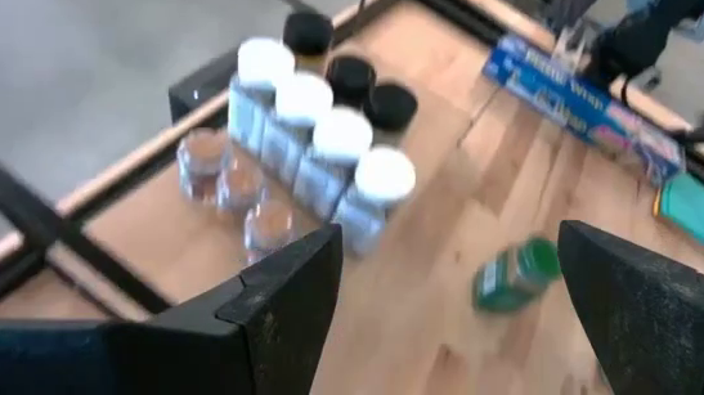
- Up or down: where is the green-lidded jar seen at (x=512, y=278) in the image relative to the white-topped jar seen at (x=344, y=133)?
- Down.
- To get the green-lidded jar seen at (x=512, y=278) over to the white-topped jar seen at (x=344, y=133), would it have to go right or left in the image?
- Left.
